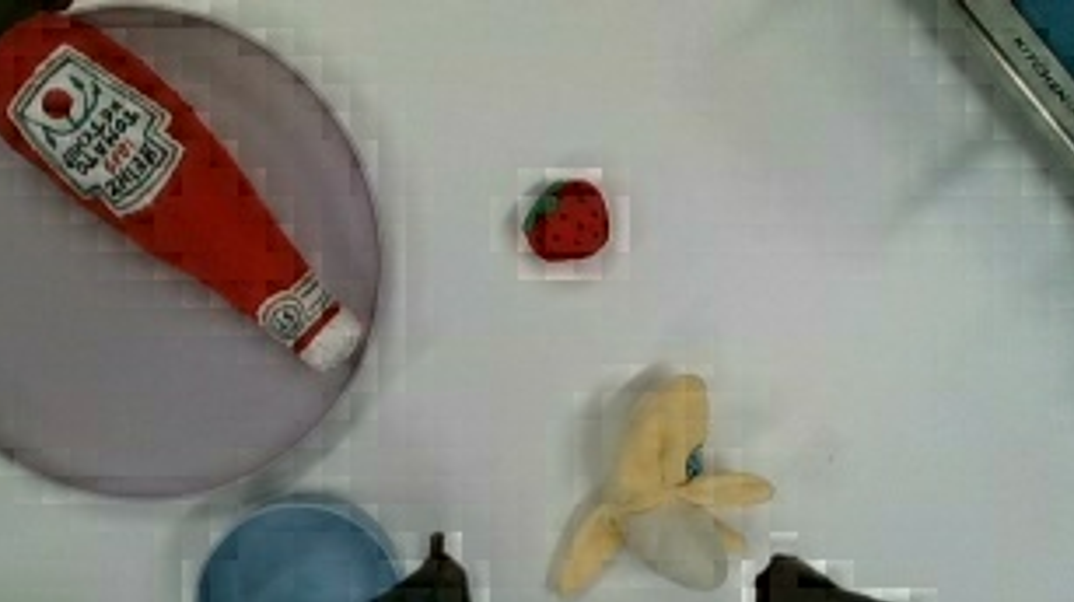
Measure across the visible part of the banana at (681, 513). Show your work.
Actual span ≈ 8.3 cm
Opposite edges: (606, 473), (745, 548)
Span in the image = √((745 - 606)² + (548 - 473)²) = 158 px
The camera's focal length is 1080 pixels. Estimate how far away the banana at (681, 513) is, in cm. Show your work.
Distance = focal length × actual span / span in the image = 1080 × 8.3 / 158 = 56.7 cm
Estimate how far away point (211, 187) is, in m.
0.51
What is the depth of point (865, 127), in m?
0.58
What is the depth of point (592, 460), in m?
0.57
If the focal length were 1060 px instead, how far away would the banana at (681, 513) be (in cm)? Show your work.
Distance = focal length × actual span / span in the image = 1060 × 8.3 / 158 = 55.7 cm
